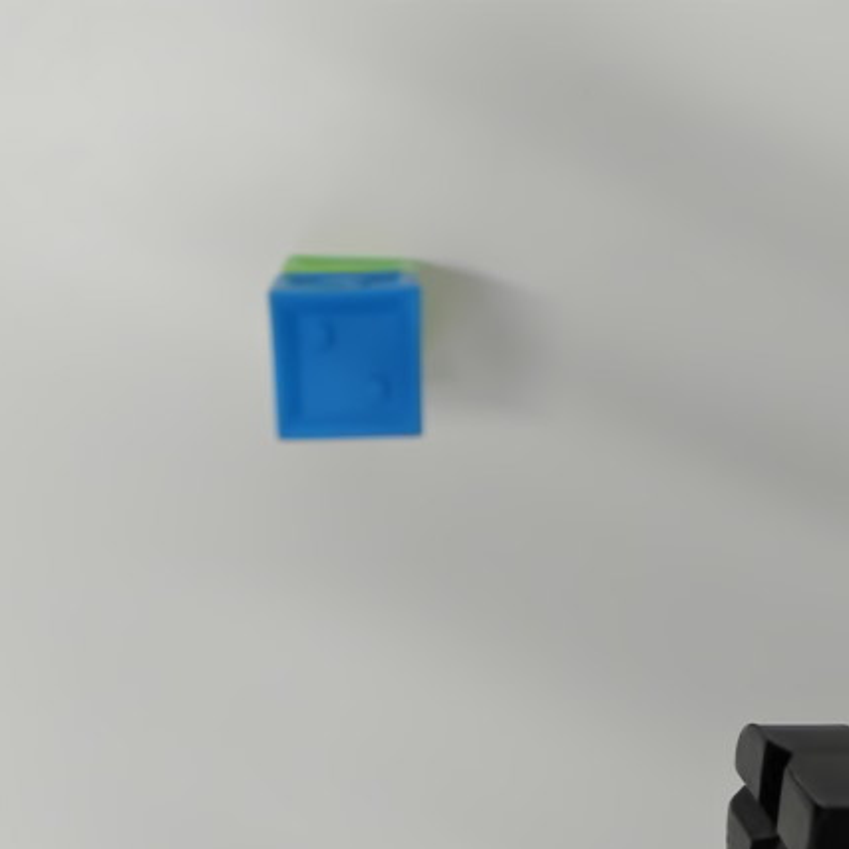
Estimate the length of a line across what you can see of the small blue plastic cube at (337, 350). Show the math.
True size ~ 5.2 cm
Opposite edges: (275, 350), (420, 350)
Apparent size = 420 - 275 = 145 px
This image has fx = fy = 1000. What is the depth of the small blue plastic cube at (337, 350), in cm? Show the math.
Distance = focal length * true size / apparent size = 1000 * 5.2 / 145 = 35.9 cm
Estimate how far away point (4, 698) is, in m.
0.510
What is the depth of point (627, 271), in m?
0.451
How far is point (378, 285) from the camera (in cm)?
36.5
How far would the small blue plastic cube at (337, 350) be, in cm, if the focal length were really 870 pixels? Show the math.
Distance = focal length * true size / apparent size = 870 * 5.2 / 145 = 31.2 cm
